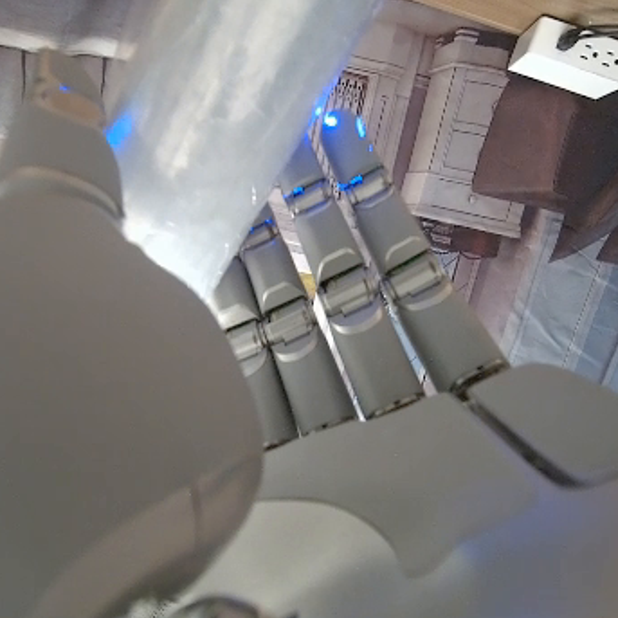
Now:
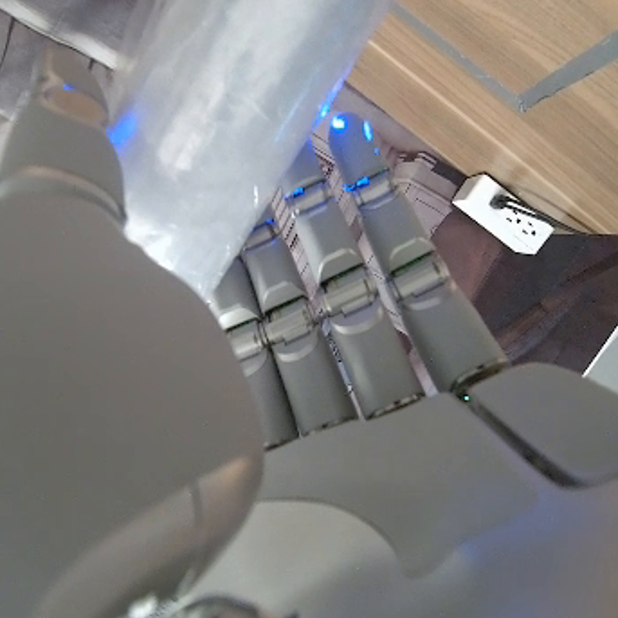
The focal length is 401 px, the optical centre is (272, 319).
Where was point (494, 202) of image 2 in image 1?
[563, 42]
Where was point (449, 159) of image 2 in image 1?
[494, 23]
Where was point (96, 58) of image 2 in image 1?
[99, 53]
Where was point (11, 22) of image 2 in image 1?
[22, 55]
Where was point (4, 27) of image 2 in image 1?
[17, 64]
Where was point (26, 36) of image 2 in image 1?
[38, 64]
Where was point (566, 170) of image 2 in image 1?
out of view
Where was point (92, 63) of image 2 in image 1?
[105, 62]
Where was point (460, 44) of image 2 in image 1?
out of view
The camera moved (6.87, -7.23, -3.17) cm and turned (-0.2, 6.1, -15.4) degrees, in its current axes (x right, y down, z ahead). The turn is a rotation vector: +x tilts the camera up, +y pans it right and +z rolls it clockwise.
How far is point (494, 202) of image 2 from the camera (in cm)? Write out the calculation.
Match in image 1: (563, 42)
Lens distortion: small, but non-square pixels can throw off triangulation
Estimated depth ~ 61.6 cm
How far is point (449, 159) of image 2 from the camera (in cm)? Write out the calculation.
Match in image 1: (494, 23)
Lens distortion: small, but non-square pixels can throw off triangulation
Estimated depth ~ 67.0 cm
